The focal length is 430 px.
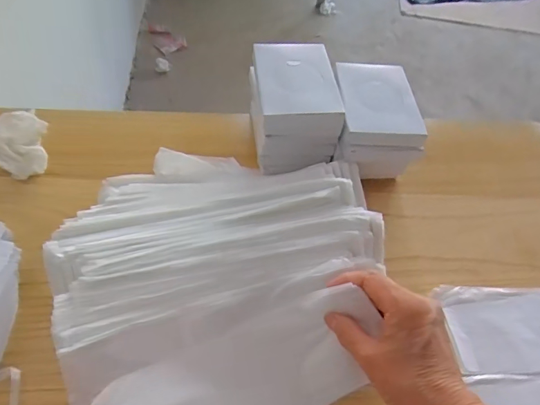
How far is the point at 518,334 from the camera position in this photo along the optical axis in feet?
1.367

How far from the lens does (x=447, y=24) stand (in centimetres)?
171.6

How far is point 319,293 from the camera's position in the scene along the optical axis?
358 mm

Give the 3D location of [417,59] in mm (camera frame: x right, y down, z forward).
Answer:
(529, -513, 1569)

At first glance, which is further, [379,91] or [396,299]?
[379,91]

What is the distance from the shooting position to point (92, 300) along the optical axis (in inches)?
13.51

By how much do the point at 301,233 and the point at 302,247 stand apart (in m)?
0.013

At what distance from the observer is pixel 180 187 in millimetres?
443

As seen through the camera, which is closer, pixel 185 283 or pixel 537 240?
pixel 185 283

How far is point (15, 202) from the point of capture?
0.459 m

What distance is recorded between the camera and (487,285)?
45.5 cm

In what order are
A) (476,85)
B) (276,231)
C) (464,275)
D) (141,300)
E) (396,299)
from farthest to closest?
(476,85) > (464,275) > (276,231) > (141,300) > (396,299)

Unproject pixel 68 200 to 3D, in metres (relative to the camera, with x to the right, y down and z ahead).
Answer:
(-0.225, -0.003, 0.482)

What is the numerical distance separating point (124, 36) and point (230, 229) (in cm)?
109.2

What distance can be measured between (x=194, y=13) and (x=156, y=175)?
1.320 m

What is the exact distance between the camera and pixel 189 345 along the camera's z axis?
0.350m

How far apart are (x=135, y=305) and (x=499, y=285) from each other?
1.195 feet

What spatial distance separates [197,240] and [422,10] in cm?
175.2

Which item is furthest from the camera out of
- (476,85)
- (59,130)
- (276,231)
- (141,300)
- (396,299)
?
(476,85)

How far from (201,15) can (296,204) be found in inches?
55.54

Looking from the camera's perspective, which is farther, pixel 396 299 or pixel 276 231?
pixel 276 231

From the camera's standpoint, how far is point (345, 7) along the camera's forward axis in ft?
5.767

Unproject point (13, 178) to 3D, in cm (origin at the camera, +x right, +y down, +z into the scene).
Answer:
(-28.4, -2.6, 47.5)
